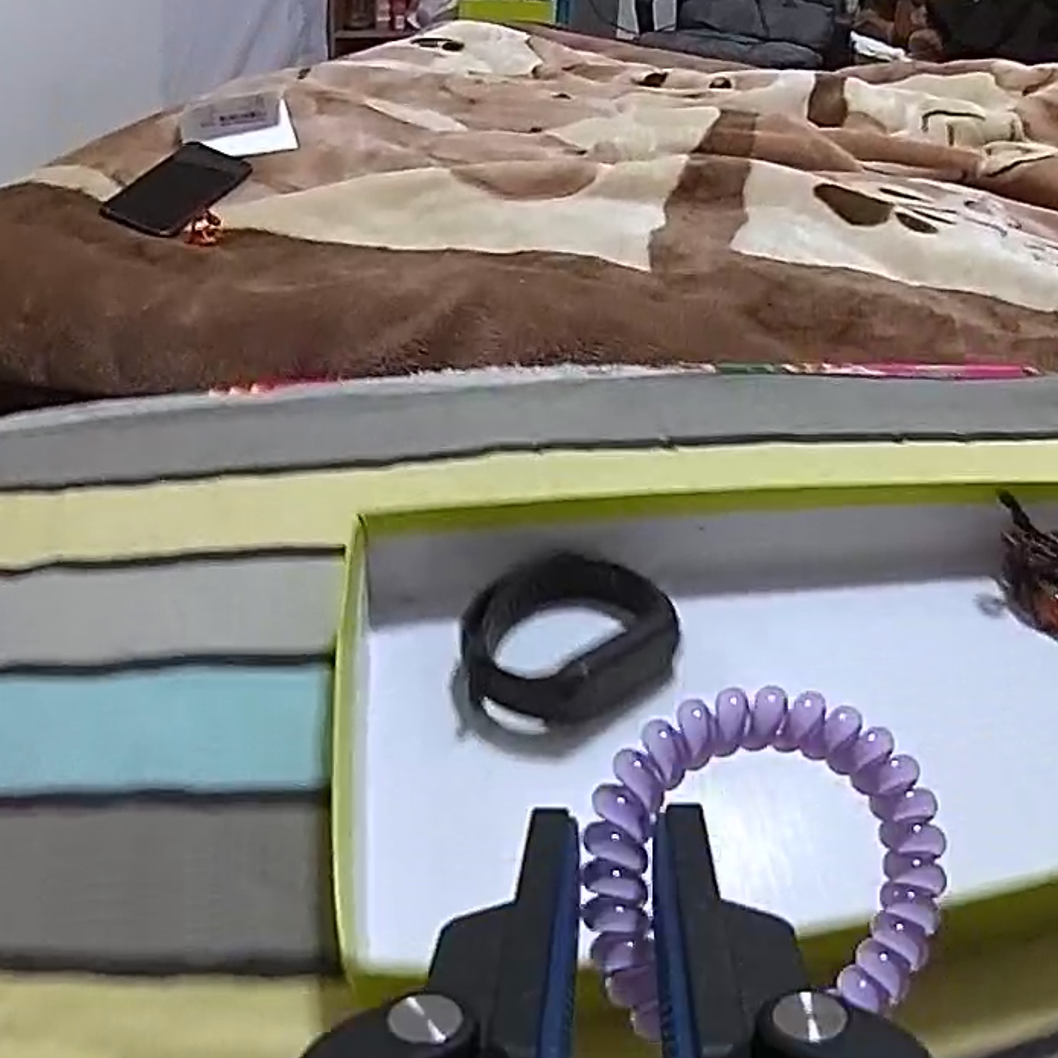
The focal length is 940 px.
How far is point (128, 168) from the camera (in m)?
0.73
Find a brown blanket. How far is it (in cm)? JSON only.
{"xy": [484, 194], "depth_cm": 76.9}
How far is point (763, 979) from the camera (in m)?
0.08
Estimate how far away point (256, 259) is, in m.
0.66
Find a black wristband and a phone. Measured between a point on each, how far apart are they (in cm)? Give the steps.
Black wristband: pixel (619, 670), depth: about 25.2 cm
Phone: pixel (162, 201), depth: about 69.7 cm
Gap across the image: about 53.0 cm
Depth gap = 69.7 - 25.2 = 44.5 cm
Total distance = sqrt(gap across the image^2 + depth gap^2) = sqrt(53.0^2 + 44.5^2) = 69.2 cm
